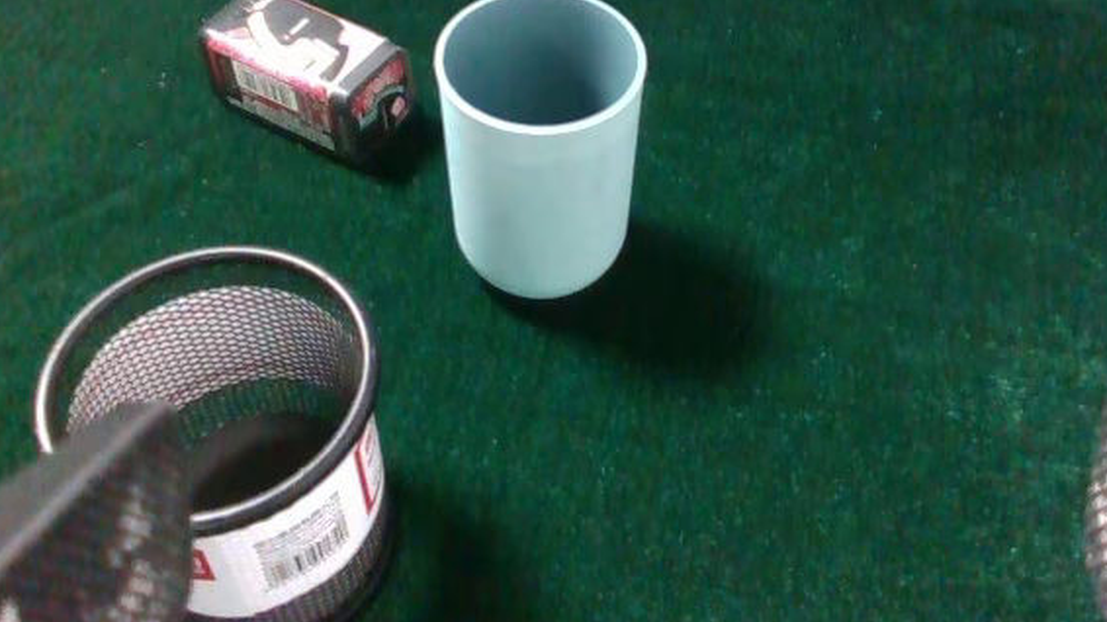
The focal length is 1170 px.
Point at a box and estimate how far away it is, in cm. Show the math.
Location: (311, 73)
Edges: (204, 23), (407, 119)
Size in the image = √((407 − 204)² + (119 − 23)²) = 225 px
Actual size ≈ 9.3 cm
Depth = focal length × actual size ÷ size in the image = 1170 × 9.3 ÷ 225 = 48.4 cm
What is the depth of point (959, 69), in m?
0.56
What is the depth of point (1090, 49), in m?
0.57
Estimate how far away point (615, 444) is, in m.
0.42
